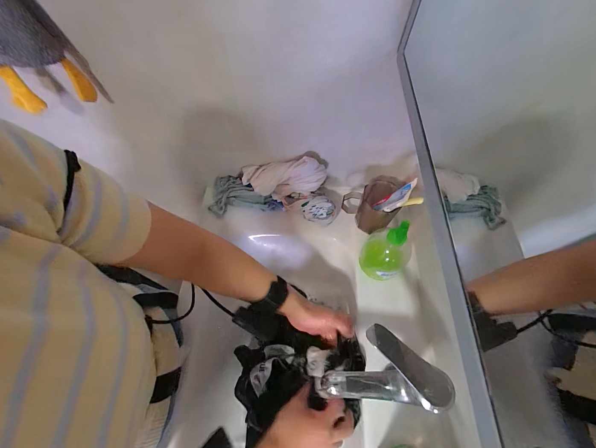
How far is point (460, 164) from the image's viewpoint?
51.8 cm

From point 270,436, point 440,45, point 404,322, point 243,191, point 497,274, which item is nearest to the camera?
point 440,45

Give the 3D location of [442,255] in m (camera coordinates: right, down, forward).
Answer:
(0.272, 0.060, 0.482)

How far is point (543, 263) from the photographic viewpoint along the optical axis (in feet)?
1.202

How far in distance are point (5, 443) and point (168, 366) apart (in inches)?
9.09

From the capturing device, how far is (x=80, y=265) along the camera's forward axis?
208 millimetres

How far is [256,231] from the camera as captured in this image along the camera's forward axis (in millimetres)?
596

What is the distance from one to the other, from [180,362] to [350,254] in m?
0.374

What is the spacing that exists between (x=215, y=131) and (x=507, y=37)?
461mm

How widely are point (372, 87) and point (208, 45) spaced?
252 millimetres

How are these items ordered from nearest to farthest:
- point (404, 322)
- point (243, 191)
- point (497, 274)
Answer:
point (497, 274)
point (404, 322)
point (243, 191)

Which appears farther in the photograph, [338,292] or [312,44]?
[338,292]

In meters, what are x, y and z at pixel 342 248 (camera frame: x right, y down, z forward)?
(0.099, 0.054, 0.568)

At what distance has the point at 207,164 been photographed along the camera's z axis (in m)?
0.559

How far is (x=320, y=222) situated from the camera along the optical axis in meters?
0.556

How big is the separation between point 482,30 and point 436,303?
415mm

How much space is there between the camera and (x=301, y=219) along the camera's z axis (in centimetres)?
56.5

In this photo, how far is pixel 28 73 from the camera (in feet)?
1.282

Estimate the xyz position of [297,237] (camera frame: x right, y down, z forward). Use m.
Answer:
(-0.001, 0.032, 0.584)

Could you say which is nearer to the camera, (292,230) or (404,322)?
(404,322)

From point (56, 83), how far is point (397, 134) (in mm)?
573

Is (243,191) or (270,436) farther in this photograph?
(243,191)

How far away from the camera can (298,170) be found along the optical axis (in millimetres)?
515
